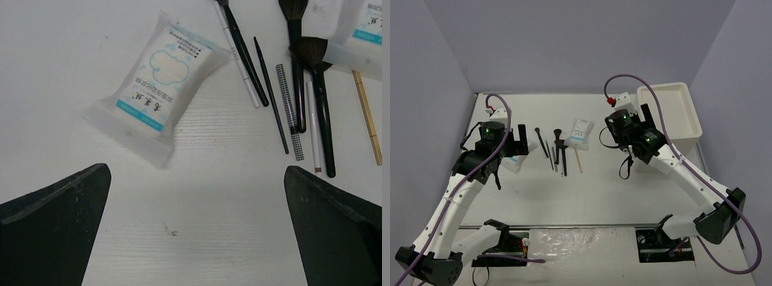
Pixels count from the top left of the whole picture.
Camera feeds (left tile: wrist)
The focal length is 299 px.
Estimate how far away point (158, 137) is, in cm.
35.4
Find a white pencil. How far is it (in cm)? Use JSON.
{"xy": [314, 132], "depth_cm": 38.6}
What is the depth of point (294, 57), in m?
0.386
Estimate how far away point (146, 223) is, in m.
0.371
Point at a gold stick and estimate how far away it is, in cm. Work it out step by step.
Pixel: (367, 117)
Edges: (356, 71), (380, 164)
Span in pixels = sqrt((380 - 356)^2 + (164 - 71)^2) = 96 px
True span ≈ 12.8 cm
Distance = focal length * true span / span in pixels = 299 * 12.8 / 96 = 39.9 cm
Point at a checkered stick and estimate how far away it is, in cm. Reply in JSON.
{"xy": [289, 112], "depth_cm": 38.5}
